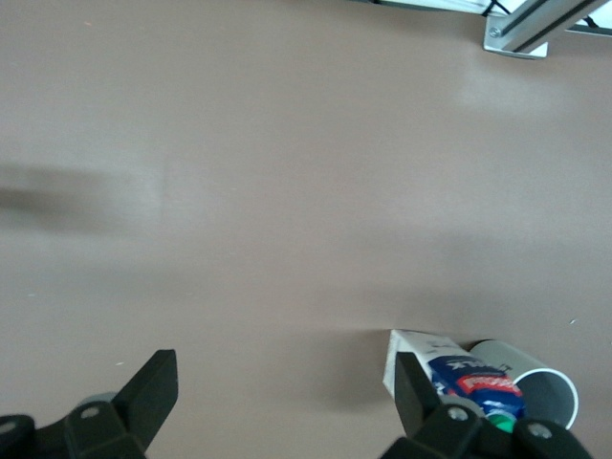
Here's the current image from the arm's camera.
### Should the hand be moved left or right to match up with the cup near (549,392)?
right

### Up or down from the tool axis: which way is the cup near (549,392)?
down

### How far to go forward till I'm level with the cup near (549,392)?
0.238 metres

